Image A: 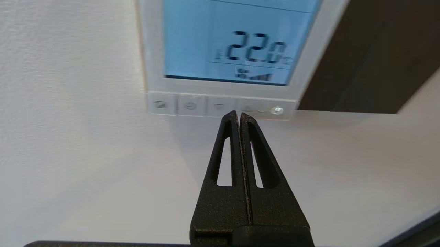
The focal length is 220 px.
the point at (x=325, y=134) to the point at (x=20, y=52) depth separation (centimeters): 6.4
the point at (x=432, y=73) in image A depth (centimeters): 13.3
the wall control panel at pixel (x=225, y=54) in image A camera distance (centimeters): 10.2
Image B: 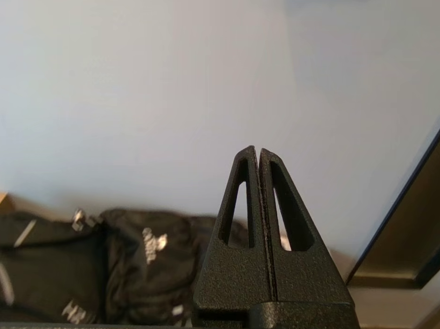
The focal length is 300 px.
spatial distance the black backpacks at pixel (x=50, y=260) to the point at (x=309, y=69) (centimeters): 62.9
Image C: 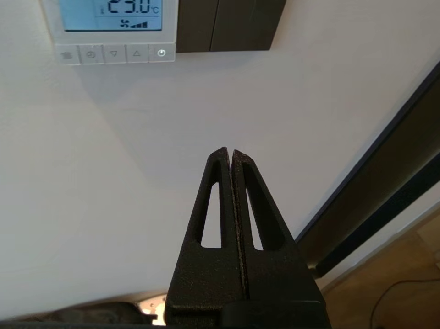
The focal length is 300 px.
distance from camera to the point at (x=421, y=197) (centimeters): 73.3
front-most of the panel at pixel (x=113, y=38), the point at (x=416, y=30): panel at pixel (x=113, y=38)
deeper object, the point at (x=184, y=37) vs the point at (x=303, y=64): point at (x=303, y=64)
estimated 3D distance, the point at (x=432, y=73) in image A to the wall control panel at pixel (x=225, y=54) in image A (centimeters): 12.9
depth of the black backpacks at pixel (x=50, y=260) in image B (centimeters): 61.8
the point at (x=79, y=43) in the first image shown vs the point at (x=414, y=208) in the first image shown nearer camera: point at (x=79, y=43) in the first image shown
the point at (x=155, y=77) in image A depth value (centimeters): 10.5
